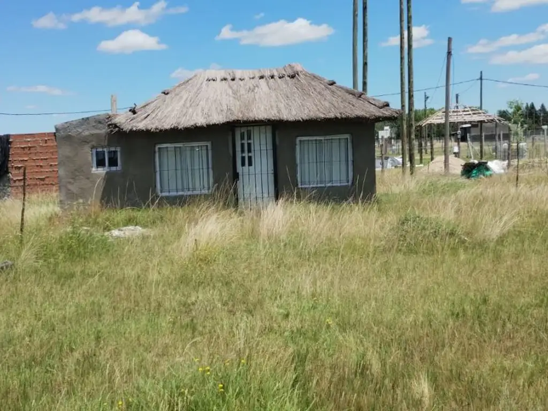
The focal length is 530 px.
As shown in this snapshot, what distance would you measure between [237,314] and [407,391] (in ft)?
6.48

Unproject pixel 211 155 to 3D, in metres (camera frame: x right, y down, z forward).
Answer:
(-1.51, -1.19, 12.65)

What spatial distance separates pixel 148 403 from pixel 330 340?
1602mm

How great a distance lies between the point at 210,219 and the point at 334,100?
17.7 ft

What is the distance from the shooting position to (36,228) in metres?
8.84

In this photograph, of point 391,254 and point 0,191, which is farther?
point 0,191

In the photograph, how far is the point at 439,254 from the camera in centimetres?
704

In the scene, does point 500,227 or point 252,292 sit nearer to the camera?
point 252,292

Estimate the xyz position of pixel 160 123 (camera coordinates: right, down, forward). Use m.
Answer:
(-2.56, -1.86, 11.93)

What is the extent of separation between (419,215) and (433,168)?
17.5 m

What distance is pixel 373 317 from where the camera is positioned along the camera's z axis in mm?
4625

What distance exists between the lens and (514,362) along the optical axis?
368 cm

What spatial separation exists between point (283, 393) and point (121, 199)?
10.2m

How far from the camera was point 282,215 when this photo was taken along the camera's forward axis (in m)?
8.84

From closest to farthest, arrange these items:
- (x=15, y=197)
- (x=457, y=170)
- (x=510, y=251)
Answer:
(x=510, y=251) → (x=15, y=197) → (x=457, y=170)

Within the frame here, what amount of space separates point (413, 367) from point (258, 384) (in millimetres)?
1137

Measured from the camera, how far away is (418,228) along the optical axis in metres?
7.73

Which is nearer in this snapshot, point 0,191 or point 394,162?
point 0,191

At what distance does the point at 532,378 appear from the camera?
3436 mm

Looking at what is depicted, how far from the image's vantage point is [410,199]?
12078 mm

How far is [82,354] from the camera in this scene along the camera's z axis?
3.96 m

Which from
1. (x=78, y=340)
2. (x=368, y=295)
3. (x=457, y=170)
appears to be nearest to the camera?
(x=78, y=340)

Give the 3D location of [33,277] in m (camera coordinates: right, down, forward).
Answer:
(-2.83, 0.85, 6.21)
